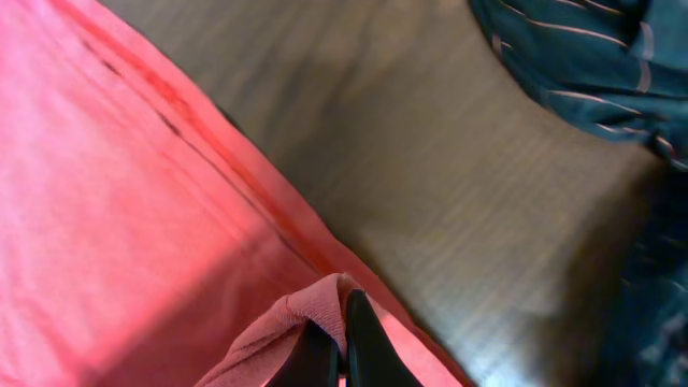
From where this photo was taken, how far away is pixel (561, 52), in inches? -> Close to 6 inches.
Pixel (303, 349) vs pixel (479, 119), which is nearer the lens? -> Pixel (303, 349).
What's the camera's distance to pixel (140, 102), in inches? -> I'd say 8 inches.
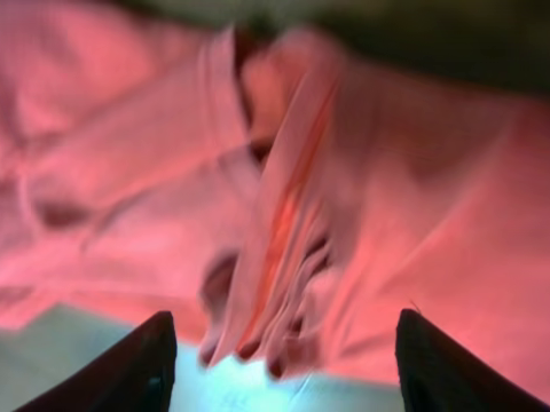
From where this photo was taken, how far away is pixel (523, 286), in inches? -> Close to 6 inches.
What's the camera's distance to pixel (458, 49), in inches? -> I'd say 7 inches.
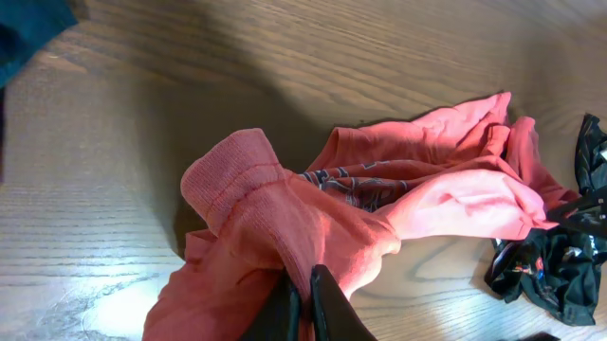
From where this photo was taken, how far away is pixel (502, 125), in inches? -> Close to 19 inches.
What's the camera's distance to pixel (3, 44), in inches? -> I'd say 8 inches.
